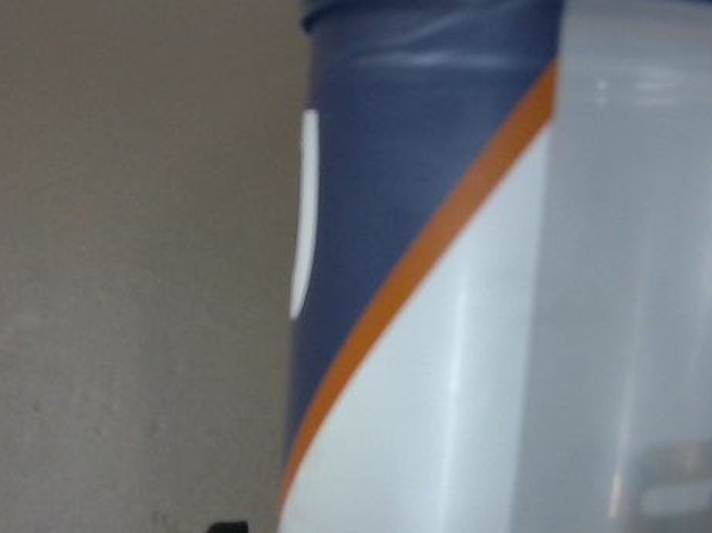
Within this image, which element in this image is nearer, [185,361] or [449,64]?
[449,64]

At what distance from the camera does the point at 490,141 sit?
0.080 metres

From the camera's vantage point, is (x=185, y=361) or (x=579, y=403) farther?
(x=185, y=361)

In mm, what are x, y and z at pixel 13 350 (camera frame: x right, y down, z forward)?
(-75, 19, 164)

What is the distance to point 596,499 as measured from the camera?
0.084 meters

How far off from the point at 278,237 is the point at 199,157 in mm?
24

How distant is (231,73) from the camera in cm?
15.1

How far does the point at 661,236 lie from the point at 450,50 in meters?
0.032

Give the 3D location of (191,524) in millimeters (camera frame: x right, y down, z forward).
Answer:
(-37, 58, 165)

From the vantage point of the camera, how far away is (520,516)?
0.085m

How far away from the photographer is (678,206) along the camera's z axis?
81 mm

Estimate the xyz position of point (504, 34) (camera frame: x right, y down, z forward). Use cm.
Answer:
(1.6, -2.6, 7.9)

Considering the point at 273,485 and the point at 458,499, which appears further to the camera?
the point at 273,485

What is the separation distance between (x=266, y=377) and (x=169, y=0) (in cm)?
8.1

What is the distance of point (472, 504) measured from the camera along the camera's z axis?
0.281 ft

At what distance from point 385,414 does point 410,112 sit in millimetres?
36

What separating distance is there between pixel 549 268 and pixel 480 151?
1.6 cm

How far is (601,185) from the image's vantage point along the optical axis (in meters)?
0.080

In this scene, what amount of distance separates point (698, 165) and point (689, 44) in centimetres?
1.4

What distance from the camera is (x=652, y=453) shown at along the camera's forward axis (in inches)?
3.29

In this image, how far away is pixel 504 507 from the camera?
0.278ft
